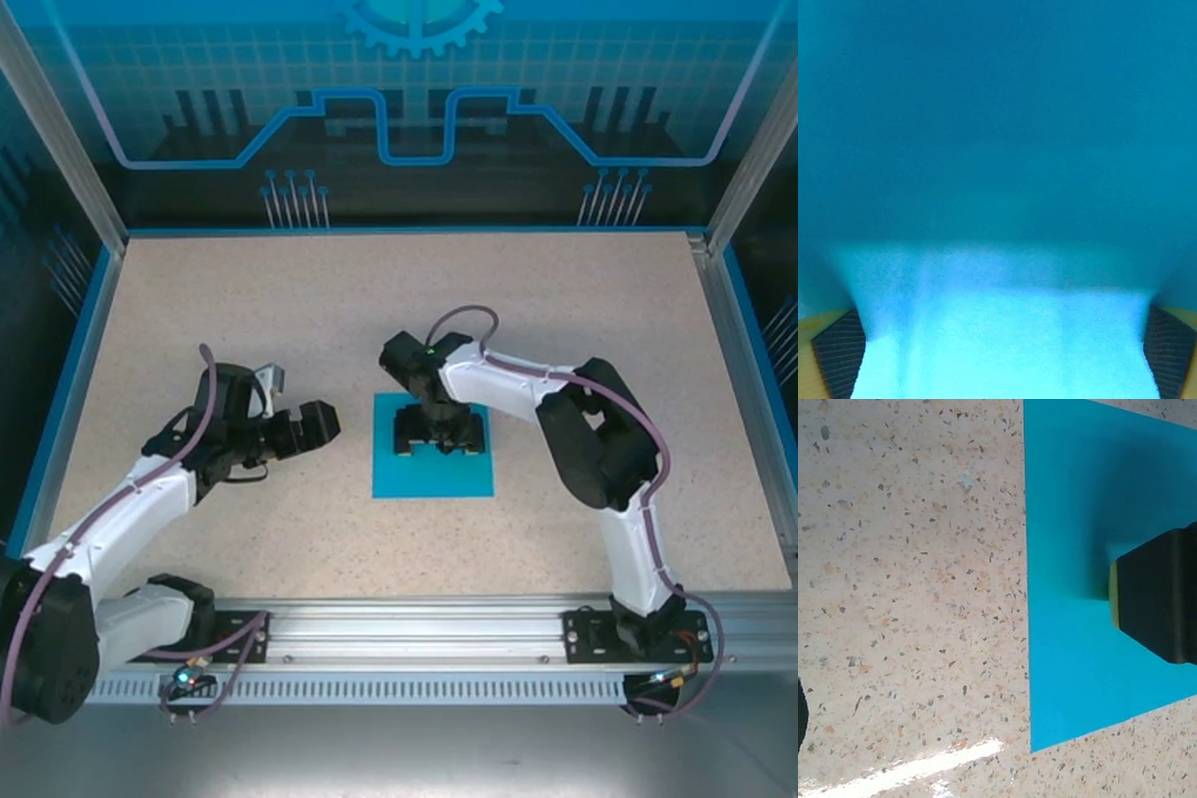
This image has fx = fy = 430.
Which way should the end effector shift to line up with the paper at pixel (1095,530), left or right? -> Right.
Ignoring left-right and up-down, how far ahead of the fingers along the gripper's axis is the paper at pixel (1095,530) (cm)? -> 15.9cm.
